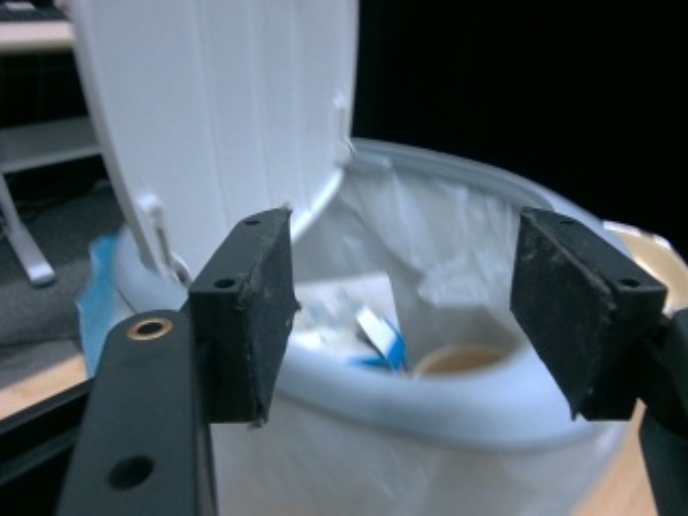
**What distance separates the scraps at x=373, y=327 from the camera (inches)?**
Approximately 10.0 in

**whats closer to the camera the lid at x=218, y=97 or point x=16, y=349**
The lid at x=218, y=97

**In this picture, how far from the camera is point x=130, y=115 (inches)?**
Approximately 5.5 in

**Need depth of point x=437, y=93 from the camera. Give it in inches.**
Approximately 62.0 in

**What distance separates point x=590, y=433 from the camera (inches)?**
Approximately 5.1 in

**Has point x=362, y=254 got more than 5 in of space between it and the camera?**
Yes

